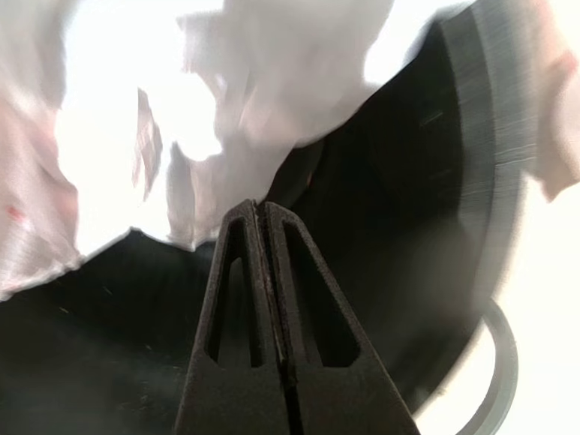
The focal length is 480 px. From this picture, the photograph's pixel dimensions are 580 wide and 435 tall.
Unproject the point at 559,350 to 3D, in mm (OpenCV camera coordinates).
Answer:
(236, 119, 457)

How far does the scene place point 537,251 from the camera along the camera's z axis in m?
0.432

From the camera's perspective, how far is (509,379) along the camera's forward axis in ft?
1.512

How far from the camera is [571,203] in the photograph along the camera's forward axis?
1.388 ft

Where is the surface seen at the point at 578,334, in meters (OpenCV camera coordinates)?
(0.250, 0.104, 0.454)

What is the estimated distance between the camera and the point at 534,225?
426mm

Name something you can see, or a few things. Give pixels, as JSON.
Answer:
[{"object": "black bin", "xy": [79, 355]}]

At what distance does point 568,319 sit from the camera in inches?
17.69

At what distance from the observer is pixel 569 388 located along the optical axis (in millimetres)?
467

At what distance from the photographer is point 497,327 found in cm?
44.8

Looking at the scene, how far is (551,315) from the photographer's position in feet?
1.469
